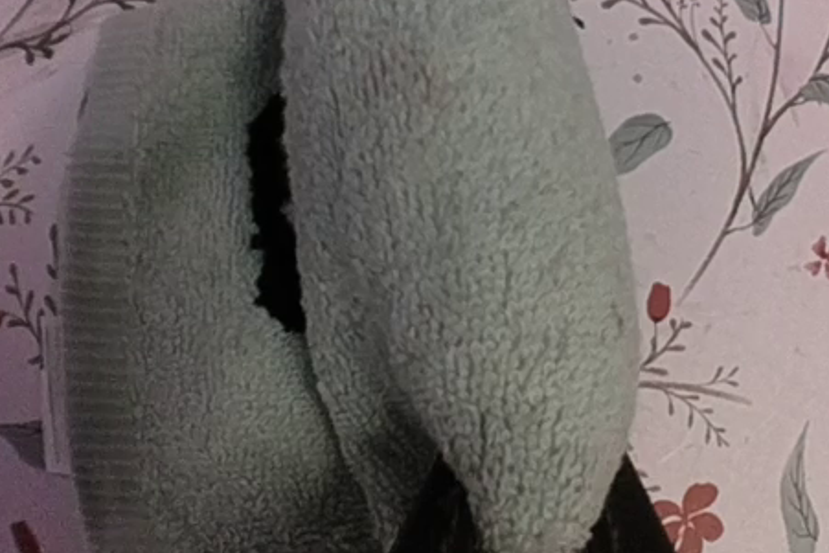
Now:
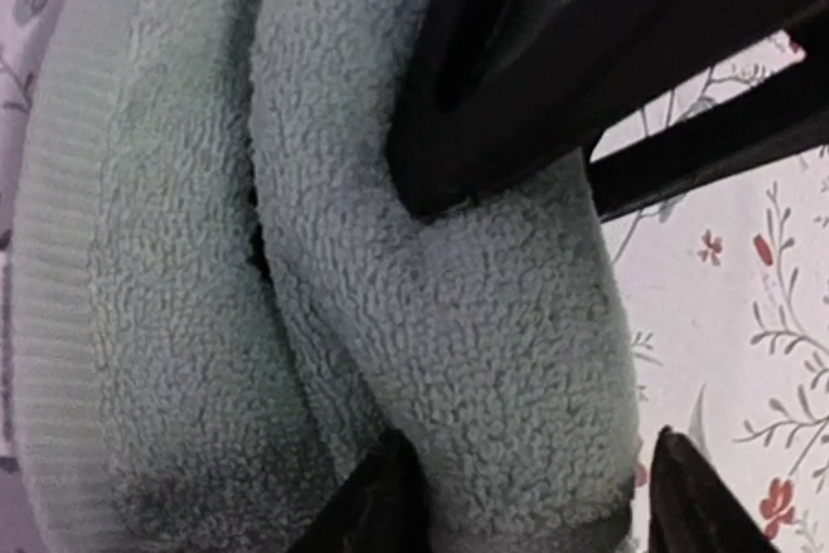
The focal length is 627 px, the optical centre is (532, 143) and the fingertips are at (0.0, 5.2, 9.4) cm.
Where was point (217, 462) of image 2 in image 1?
[223, 482]
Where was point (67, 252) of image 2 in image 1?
[99, 311]
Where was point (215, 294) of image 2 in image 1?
[218, 337]
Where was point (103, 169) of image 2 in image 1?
[127, 239]
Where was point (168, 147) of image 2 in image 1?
[180, 212]
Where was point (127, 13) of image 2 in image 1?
[129, 103]
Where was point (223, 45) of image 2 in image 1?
[218, 110]
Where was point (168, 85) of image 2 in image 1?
[173, 157]
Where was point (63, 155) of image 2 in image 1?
[90, 232]
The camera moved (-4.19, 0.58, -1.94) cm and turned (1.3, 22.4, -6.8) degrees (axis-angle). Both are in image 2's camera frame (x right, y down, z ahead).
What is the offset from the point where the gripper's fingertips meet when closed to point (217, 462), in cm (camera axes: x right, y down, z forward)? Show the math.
Same point in image 1: (223, 482)
Lens distortion: too large to triangulate
Depth ~ 7.8 cm
Right of the camera ~ -4.8 cm
Down from the camera ~ 4.8 cm
From the fingertips = (right, down, depth) - fingertips = (-4.8, 4.8, 7.8) - (0.0, 5.2, 9.4) = (-4.8, -0.4, -1.6) cm
Is that point where the fingertips would close? maybe
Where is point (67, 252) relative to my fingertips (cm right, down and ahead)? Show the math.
Same point in image 1: (99, 311)
Lens distortion: too large to triangulate
Depth ~ 7.5 cm
Right of the camera ~ -7.0 cm
Down from the camera ~ 1.6 cm
From the fingertips = (right, down, depth) - fingertips = (-7.0, 1.6, 7.5) - (0.0, 5.2, 9.4) = (-7.0, -3.6, -1.9) cm
Is that point where the fingertips would close? no
